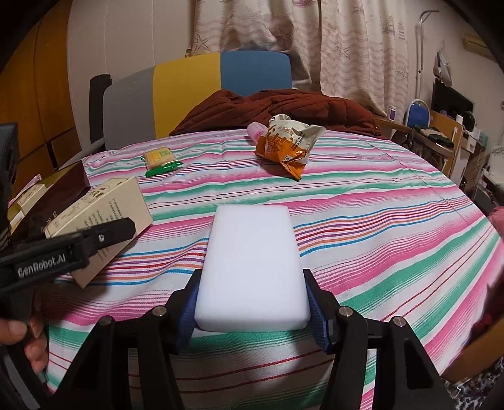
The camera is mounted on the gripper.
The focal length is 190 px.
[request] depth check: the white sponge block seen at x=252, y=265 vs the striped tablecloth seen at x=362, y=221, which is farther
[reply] striped tablecloth
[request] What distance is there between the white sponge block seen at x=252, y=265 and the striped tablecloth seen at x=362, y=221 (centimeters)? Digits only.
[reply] 12.8
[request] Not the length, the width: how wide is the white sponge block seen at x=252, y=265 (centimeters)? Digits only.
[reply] 5.8
